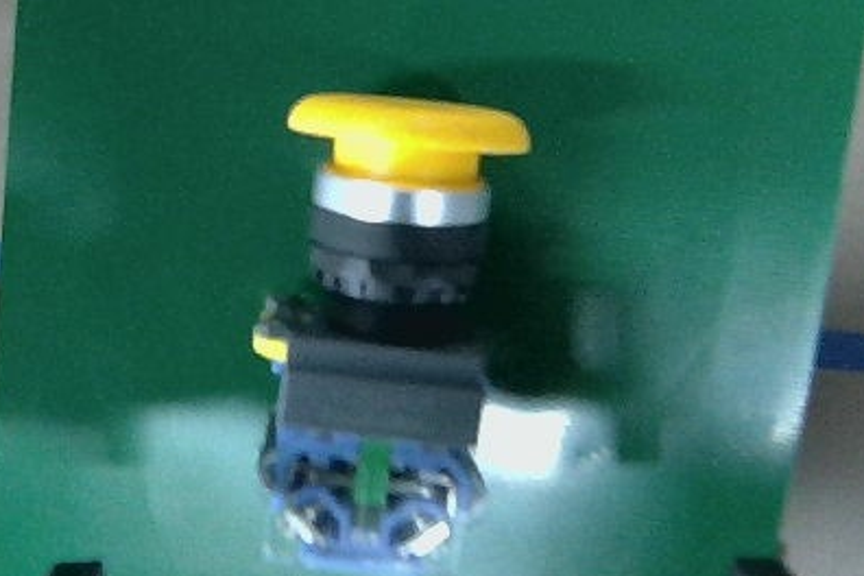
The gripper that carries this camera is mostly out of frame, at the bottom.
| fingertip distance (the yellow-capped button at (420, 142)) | 6.8 cm. |
